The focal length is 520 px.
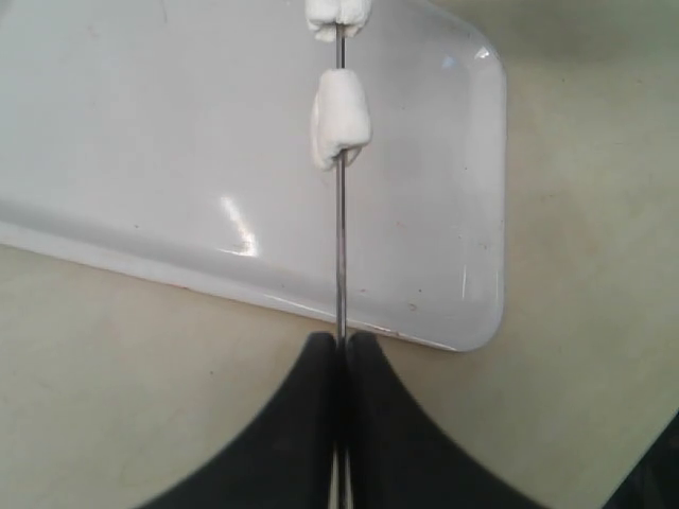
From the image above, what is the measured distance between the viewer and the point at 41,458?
16.6 cm

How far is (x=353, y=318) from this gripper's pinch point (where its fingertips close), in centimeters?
10.4

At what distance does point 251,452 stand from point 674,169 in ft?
1.389

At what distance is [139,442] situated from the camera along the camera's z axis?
0.180m

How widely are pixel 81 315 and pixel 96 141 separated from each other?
0.067 m

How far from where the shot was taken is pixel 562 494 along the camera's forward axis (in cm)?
25.5

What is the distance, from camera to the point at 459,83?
1.029 feet

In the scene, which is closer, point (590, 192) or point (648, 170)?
point (590, 192)

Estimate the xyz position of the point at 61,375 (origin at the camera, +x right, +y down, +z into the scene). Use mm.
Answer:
(-92, 48, 175)

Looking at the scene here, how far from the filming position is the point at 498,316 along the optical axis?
0.258 metres

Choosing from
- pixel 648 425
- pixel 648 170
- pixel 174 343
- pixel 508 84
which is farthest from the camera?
pixel 648 170

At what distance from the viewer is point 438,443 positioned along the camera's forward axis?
75 millimetres

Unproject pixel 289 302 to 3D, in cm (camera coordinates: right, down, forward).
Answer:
(-2.0, 2.9, 21.0)

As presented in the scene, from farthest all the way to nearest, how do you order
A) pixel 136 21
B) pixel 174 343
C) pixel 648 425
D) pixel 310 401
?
pixel 648 425
pixel 136 21
pixel 174 343
pixel 310 401

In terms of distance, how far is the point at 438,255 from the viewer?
0.264m

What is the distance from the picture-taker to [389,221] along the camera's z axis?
25.8 cm

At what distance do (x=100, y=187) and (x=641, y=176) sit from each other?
34.9cm

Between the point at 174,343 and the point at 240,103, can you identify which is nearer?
the point at 174,343

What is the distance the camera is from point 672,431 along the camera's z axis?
0.311 metres

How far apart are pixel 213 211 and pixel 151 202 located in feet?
0.081

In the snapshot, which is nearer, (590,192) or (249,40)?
(249,40)

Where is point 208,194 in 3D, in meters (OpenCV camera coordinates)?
(-0.054, -0.015, 0.217)

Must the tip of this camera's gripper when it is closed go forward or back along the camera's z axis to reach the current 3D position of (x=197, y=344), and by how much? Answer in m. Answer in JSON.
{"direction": "forward", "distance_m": 0.078}

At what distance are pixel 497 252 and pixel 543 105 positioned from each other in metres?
0.129

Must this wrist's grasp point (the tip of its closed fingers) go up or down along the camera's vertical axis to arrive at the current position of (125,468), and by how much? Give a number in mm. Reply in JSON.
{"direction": "down", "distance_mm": 47}

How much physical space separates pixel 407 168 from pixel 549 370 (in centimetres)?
12.9

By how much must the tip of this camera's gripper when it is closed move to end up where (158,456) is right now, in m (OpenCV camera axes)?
(-0.063, 0.046, 0.061)
